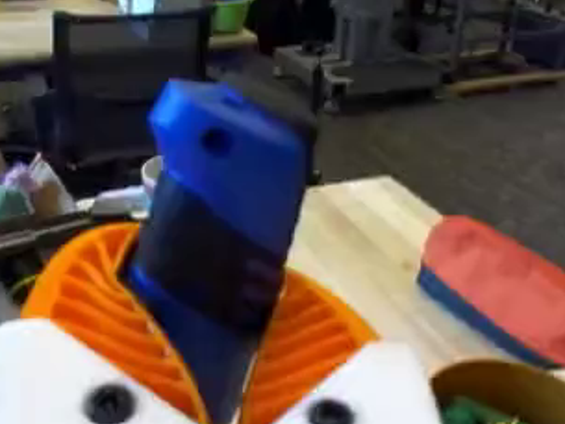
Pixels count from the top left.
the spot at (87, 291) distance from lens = 0.14 meters
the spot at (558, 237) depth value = 2.90 meters
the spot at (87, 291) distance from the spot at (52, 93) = 1.84 meters
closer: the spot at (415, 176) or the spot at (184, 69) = The spot at (184, 69)
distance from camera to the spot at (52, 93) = 1.84 meters
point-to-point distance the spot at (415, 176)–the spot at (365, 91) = 0.94 meters
